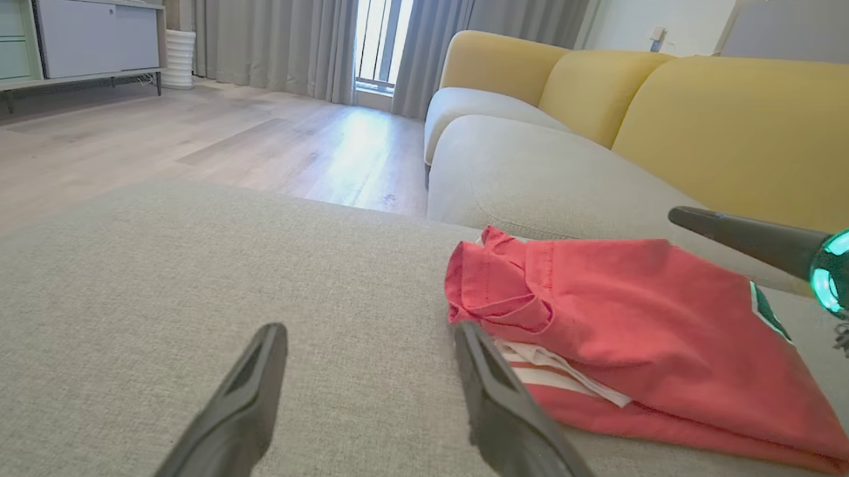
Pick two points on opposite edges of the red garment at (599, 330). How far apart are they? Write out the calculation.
Physical size ≈ 20.0 cm
Opposite edges: (450, 304), (805, 367)
Size in pixels = √((805 - 450)² + (367 - 304)²) = 361 px
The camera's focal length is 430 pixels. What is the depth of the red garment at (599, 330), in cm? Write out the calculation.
Distance from the camera = focal length · physical size / size in pixels = 430 · 20.0 / 361 = 23.8 cm
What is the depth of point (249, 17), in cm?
328.9
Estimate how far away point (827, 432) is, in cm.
21.0
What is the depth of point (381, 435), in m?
0.202
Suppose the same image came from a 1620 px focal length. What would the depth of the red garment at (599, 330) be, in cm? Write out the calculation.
Distance from the camera = focal length · physical size / size in pixels = 1620 · 20.0 / 361 = 89.8 cm
